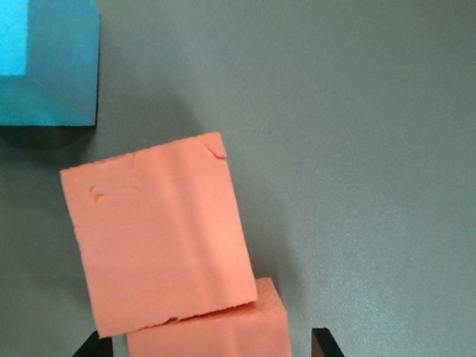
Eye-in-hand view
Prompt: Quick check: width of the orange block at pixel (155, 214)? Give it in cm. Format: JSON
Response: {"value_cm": 5.6}

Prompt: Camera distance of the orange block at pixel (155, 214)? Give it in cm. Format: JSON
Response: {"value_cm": 11.8}

